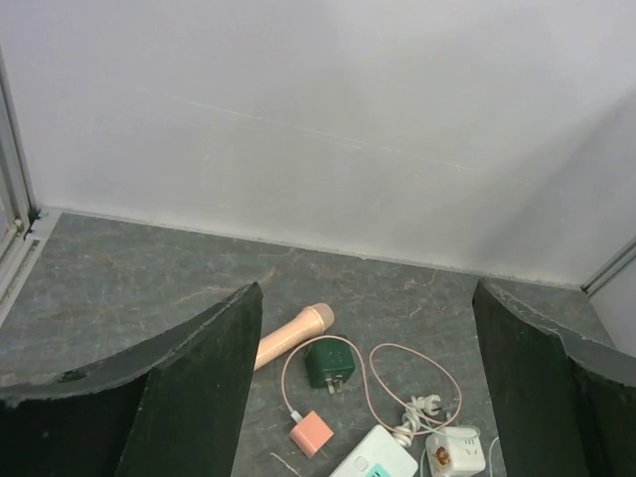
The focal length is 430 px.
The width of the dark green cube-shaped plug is 7.2 centimetres.
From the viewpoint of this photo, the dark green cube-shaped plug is 60.2 centimetres away.
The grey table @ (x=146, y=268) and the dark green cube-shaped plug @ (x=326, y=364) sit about 32.2 centimetres from each other.
